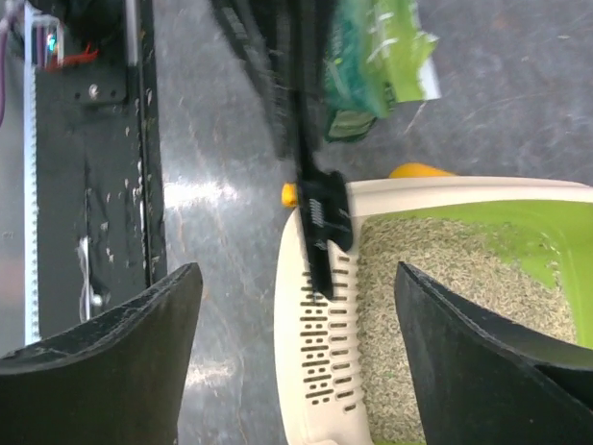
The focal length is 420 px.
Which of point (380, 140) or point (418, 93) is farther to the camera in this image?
point (380, 140)

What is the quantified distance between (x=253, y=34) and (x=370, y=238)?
13.46 inches

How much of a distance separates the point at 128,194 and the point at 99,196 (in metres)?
0.031

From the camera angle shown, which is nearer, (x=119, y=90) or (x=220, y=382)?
(x=220, y=382)

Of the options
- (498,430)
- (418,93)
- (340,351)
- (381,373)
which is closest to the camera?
(498,430)

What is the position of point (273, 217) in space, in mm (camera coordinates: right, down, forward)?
(-26, -5, 475)

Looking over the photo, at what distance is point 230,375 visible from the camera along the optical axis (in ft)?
1.463

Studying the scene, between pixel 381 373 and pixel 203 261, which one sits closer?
pixel 381 373

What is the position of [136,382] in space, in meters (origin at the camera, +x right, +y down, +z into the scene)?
(-0.035, 0.036, 0.092)

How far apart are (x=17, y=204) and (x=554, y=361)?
0.529 m

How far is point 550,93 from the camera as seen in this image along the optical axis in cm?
51.9

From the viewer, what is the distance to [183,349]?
0.128m

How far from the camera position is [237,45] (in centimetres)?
19.0

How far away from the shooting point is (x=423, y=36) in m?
0.296

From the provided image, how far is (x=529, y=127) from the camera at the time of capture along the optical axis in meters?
0.510

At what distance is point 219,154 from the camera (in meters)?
0.484

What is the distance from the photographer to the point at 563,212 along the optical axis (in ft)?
1.340

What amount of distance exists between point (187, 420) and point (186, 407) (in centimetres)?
1.3

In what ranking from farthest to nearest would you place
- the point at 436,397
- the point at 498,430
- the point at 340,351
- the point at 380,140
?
1. the point at 380,140
2. the point at 340,351
3. the point at 436,397
4. the point at 498,430

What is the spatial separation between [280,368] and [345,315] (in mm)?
75

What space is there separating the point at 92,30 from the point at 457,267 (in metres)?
0.478

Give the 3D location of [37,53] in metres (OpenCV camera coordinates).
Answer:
(-0.306, -0.200, 0.490)

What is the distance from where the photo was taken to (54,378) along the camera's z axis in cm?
6.2
